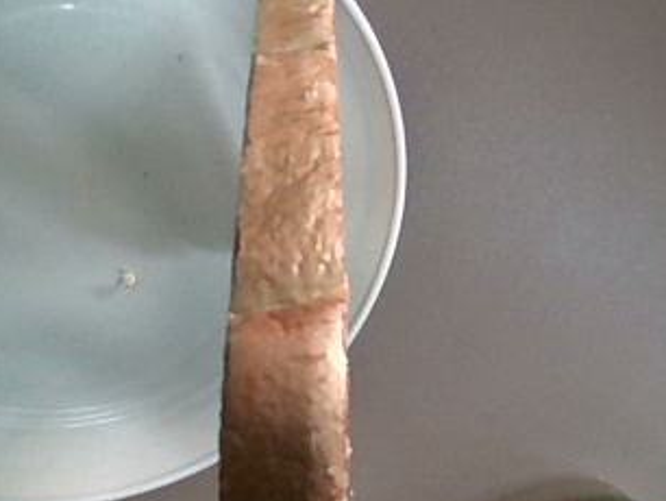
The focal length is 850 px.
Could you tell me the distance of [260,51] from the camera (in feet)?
0.525

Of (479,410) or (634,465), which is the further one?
(634,465)

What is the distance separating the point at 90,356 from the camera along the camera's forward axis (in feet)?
0.931

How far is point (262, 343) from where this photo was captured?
0.414 ft

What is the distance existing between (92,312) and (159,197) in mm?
45

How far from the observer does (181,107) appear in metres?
0.261

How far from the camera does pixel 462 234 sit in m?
0.334

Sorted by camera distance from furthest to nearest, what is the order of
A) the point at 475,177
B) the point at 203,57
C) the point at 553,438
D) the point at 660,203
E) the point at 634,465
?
the point at 634,465
the point at 553,438
the point at 660,203
the point at 475,177
the point at 203,57

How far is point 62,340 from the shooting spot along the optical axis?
10.92 inches

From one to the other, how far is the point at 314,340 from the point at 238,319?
12 mm

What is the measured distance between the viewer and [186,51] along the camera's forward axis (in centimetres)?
25.3

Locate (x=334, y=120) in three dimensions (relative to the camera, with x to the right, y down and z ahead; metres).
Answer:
(0.000, -0.024, 0.154)

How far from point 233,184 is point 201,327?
0.054m

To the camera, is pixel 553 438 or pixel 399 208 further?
pixel 553 438

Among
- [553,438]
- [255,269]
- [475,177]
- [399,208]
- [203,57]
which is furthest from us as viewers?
[553,438]

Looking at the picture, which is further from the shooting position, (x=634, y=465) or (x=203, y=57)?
(x=634, y=465)

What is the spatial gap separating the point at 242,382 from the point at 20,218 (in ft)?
0.514

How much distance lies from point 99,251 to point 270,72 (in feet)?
0.439

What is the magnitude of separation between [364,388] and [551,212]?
10.6 centimetres

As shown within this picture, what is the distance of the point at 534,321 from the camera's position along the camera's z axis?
0.371 metres

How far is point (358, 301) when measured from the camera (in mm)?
298

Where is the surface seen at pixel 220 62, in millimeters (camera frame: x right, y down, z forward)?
(-35, -58, 259)

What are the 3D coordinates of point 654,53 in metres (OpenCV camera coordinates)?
(0.129, -0.080, 0.335)
